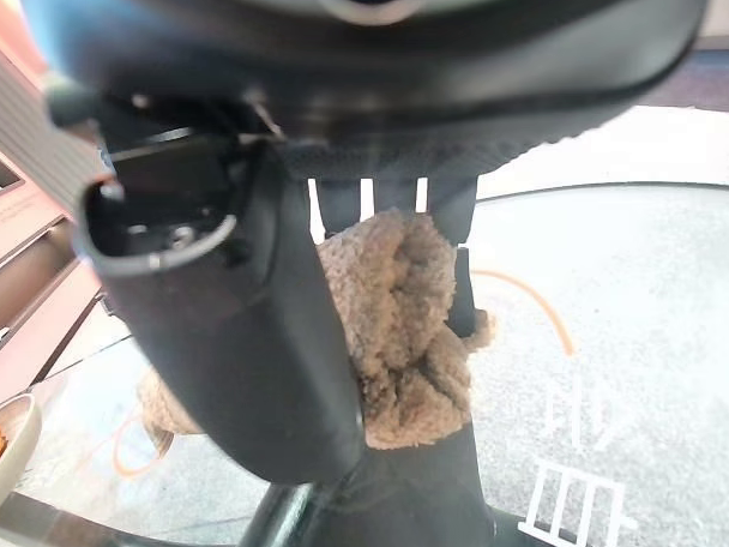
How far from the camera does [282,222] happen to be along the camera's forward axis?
62 millimetres

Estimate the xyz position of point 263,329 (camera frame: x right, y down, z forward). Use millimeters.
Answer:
(-18, 10, 62)

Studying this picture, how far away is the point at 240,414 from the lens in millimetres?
72

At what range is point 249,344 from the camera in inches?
2.46

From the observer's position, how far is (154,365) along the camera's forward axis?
0.064m

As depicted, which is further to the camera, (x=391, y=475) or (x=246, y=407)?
(x=391, y=475)

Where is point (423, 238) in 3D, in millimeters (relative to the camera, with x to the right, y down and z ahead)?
(15, -9, 93)

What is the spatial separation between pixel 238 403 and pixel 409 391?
4.2 cm

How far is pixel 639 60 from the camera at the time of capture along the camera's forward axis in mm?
47

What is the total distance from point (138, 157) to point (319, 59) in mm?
30

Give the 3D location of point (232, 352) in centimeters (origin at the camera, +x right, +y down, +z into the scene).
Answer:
(-2.3, 1.4, 6.2)

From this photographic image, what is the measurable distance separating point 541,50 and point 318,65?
28mm

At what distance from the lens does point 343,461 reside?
88 millimetres

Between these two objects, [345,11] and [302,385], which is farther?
[302,385]

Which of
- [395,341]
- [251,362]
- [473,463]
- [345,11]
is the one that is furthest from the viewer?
[473,463]

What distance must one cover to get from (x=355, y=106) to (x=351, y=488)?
0.112m

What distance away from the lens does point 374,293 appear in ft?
0.291

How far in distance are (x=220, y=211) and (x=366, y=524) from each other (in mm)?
112

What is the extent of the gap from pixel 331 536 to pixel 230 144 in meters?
0.125

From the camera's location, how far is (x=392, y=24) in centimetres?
4.4

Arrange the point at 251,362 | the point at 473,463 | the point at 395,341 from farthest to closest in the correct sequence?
1. the point at 473,463
2. the point at 395,341
3. the point at 251,362

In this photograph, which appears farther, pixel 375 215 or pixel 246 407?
pixel 375 215

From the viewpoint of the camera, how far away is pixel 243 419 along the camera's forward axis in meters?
0.072
